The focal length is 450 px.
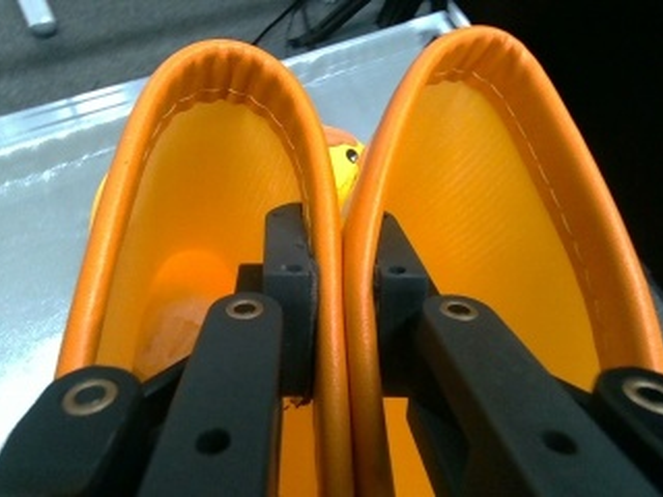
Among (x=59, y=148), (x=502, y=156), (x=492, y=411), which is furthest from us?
(x=59, y=148)

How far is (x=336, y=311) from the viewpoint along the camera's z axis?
86mm

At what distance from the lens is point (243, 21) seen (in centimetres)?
142.8

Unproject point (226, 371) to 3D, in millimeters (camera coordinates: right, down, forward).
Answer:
(-14, 17, 60)

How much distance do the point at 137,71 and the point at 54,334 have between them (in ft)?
4.08

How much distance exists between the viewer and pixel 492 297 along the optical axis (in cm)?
17.7

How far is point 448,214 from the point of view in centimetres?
17.8

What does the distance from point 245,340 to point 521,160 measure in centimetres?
14.4

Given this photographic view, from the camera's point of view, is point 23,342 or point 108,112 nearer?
point 23,342

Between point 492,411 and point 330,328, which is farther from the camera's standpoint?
point 330,328

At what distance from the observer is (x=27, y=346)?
0.22m

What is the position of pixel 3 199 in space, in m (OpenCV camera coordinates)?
(-0.188, -0.028, 0.242)

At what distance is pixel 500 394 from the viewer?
0.06 metres

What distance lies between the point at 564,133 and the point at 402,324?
11.4cm

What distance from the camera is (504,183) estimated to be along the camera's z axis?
0.17 meters

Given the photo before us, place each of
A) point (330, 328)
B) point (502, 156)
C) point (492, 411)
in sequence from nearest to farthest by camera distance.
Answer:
point (492, 411) → point (330, 328) → point (502, 156)

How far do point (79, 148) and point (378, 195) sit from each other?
259 mm

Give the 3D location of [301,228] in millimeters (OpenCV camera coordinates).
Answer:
(-7, -4, 102)

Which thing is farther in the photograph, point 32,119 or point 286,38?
point 286,38

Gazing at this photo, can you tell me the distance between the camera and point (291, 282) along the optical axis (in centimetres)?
8.2

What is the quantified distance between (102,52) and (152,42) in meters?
0.15

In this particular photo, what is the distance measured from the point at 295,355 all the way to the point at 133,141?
0.06 m

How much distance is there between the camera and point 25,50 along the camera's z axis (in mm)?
1171
